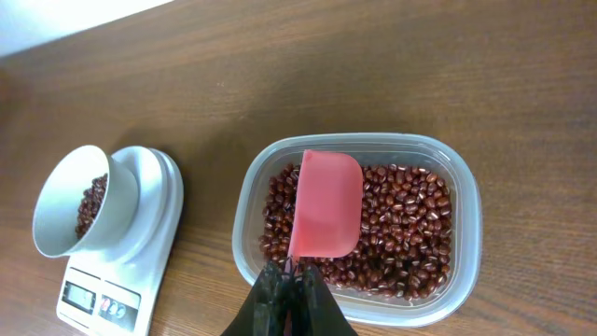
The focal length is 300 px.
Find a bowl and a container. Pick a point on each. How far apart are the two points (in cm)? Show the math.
Bowl: at (86, 163), depth ≈ 35.2 cm
Container: at (378, 148), depth ≈ 21.0 cm
Difference across the image ≈ 30.3 cm
Depth difference = 35.2 - 21.0 = 14.2 cm
Straight-line distance = √(difference across the image² + depth difference²) = √(30.3² + 14.2²) = 33.5 cm
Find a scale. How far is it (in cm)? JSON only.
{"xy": [113, 276], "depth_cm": 33.7}
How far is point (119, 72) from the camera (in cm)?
53.1
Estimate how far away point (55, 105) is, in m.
0.596
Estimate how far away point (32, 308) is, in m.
0.417
